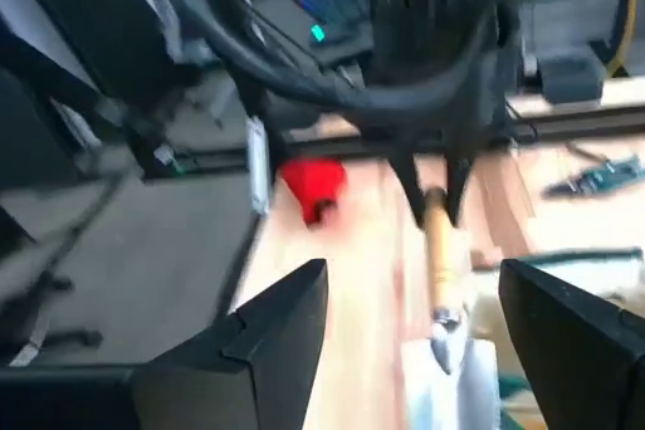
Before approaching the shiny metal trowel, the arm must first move 2.1 centimetres to the right and 8.7 centimetres down.
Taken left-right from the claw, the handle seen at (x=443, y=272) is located 2.4 centimetres to the right.
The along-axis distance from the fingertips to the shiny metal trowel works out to 6.3 centimetres.
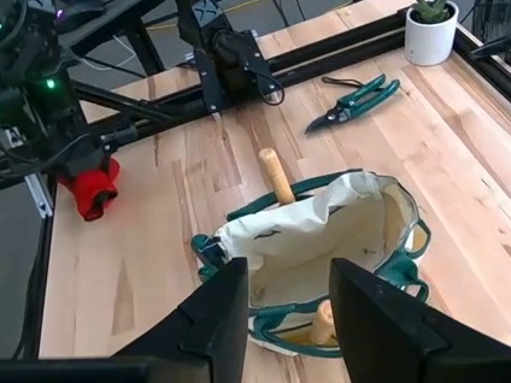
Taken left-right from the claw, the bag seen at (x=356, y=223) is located 8.8 centimetres to the right.
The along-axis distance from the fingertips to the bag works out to 27.1 centimetres.
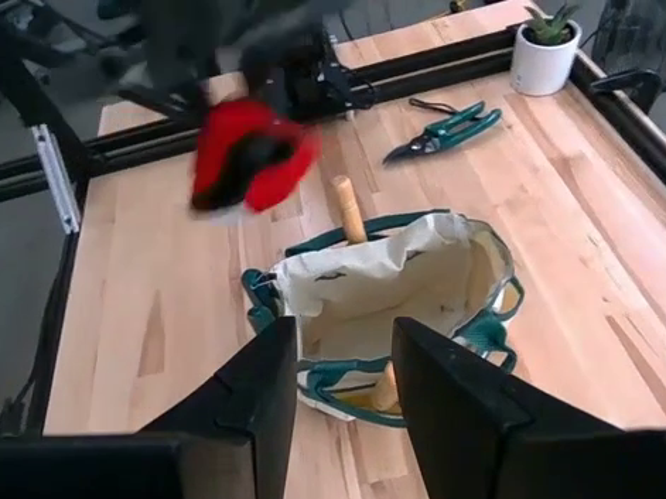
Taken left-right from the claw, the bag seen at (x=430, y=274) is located 9.4 centimetres to the right.
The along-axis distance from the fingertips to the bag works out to 26.9 centimetres.
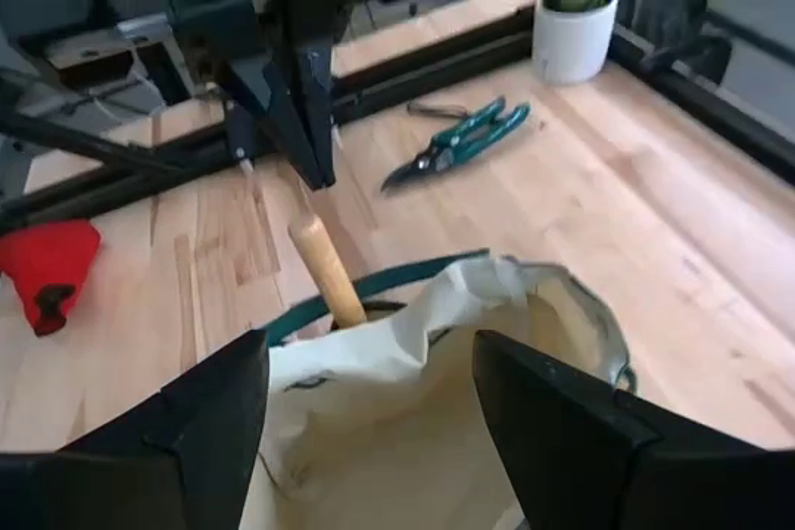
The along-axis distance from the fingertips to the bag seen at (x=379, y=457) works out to 15.4 centimetres.
